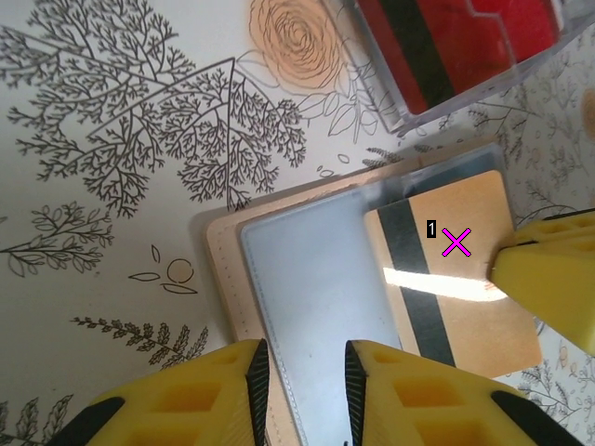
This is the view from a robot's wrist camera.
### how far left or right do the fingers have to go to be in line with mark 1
To line the gripper up with mark 1, it needs to move 2.3 in right.

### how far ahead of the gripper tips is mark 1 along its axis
The forward distance from the fingertips along the tool axis to mark 1 is 2.2 in.

